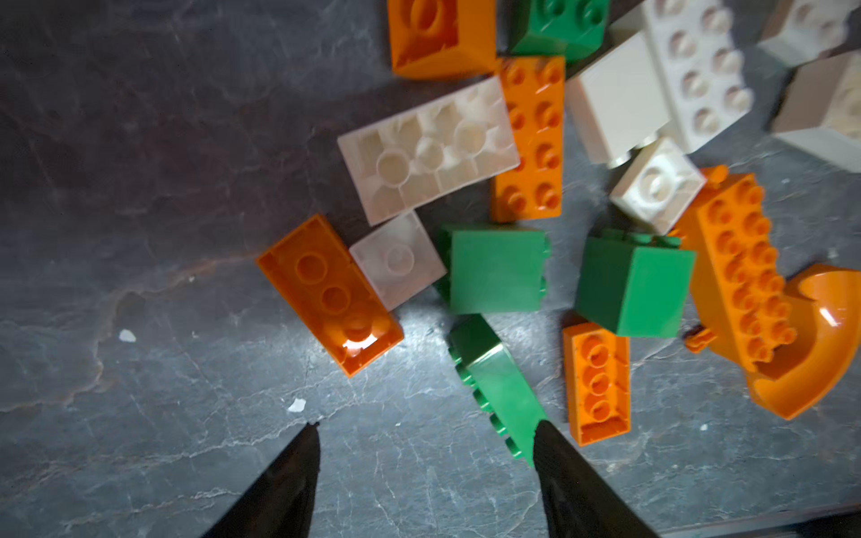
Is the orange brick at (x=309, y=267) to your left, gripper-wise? yes
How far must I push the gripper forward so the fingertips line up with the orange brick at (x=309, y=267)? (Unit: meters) Roughly 0.05 meters.
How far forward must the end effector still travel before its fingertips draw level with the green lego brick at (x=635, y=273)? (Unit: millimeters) Looks like 52 millimeters.
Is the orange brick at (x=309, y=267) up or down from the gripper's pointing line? Move the gripper up.
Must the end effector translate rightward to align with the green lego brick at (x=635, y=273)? yes
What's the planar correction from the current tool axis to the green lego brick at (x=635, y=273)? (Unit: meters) It's 0.09 meters right and 0.03 meters up.
